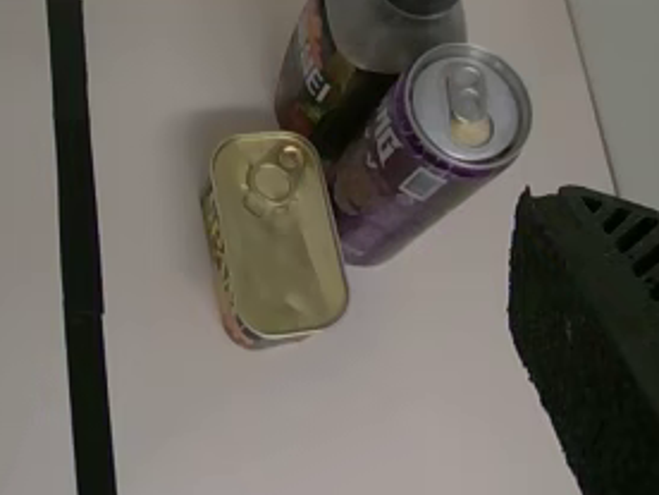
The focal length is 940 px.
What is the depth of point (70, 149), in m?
0.49
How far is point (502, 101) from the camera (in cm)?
37.9
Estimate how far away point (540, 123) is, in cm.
55.8
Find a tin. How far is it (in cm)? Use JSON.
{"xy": [278, 242], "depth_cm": 44.8}
